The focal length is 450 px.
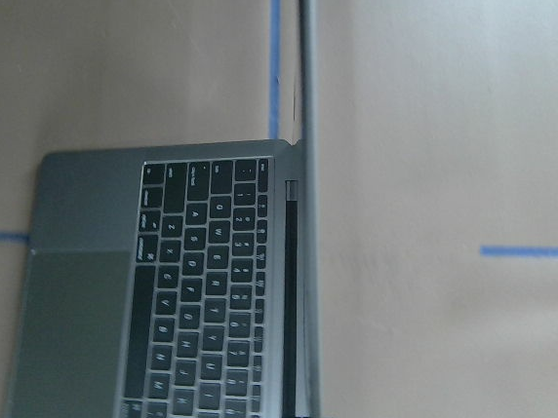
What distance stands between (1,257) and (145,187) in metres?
0.13

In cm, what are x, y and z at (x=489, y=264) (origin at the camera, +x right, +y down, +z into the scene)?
(20.5, 5.4, 44.4)

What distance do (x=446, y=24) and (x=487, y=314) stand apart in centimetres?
30.8

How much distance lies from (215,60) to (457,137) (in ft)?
0.84

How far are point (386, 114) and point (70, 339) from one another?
0.35 m

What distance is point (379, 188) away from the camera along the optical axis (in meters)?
0.44

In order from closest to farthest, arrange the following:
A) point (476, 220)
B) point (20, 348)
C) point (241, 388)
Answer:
1. point (241, 388)
2. point (20, 348)
3. point (476, 220)

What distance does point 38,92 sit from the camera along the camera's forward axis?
39.1cm

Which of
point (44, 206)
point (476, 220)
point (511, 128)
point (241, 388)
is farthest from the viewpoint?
point (511, 128)

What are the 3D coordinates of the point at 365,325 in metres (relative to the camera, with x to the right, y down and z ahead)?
(0.077, 0.104, 0.407)

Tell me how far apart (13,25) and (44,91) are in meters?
0.07

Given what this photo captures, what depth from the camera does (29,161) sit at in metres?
0.38

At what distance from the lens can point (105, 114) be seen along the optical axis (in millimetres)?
399

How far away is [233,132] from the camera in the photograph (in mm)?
419

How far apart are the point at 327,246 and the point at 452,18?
0.30 metres

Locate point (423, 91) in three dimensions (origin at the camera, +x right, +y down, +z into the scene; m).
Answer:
(0.150, -0.122, 0.470)

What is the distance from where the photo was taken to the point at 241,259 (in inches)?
13.23

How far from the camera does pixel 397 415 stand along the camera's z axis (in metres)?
0.40

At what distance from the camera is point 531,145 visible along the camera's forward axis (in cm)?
48.2

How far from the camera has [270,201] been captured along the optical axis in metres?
0.34

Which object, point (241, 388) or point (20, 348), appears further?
point (20, 348)

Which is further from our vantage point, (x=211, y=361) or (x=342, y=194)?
(x=342, y=194)

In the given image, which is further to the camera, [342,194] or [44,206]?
[342,194]
